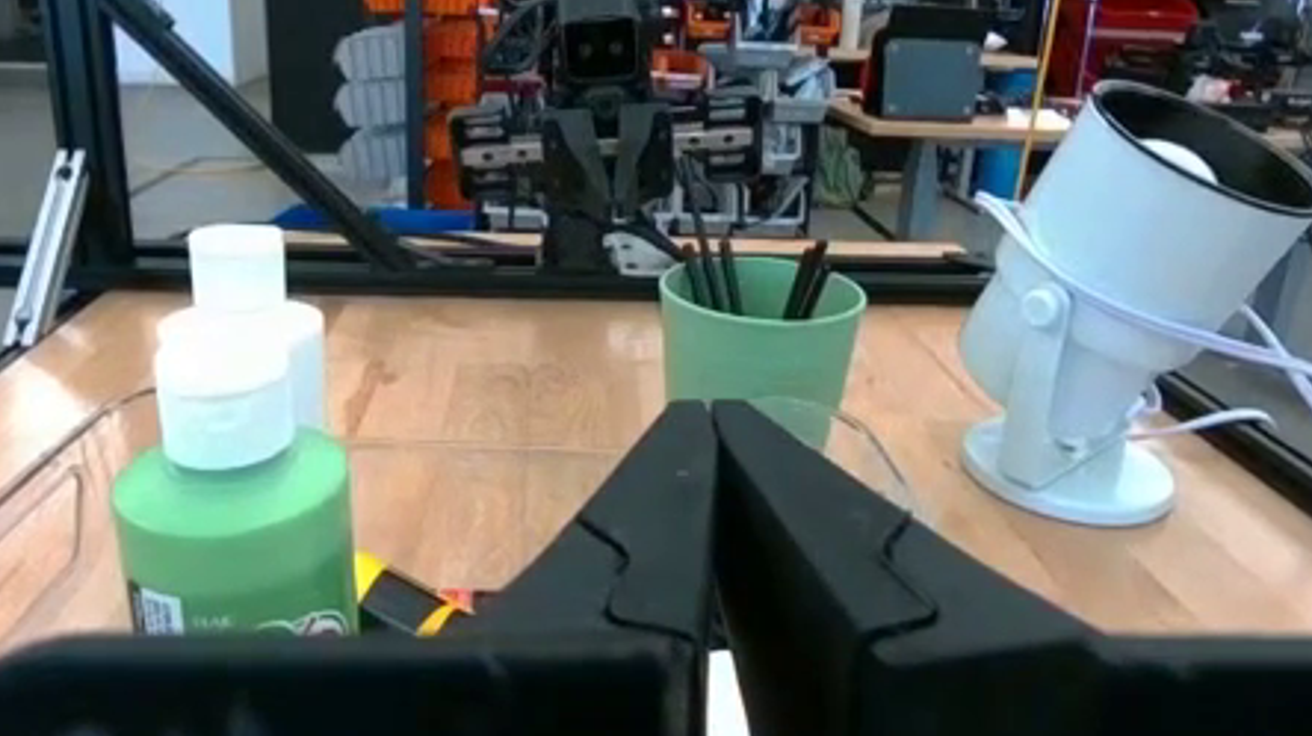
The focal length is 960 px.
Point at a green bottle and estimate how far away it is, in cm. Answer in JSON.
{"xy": [234, 495], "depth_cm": 20.0}
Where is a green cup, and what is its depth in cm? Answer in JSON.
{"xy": [760, 356], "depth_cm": 37.1}
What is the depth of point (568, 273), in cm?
73.5
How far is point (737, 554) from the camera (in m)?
0.088
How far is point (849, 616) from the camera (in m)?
0.061
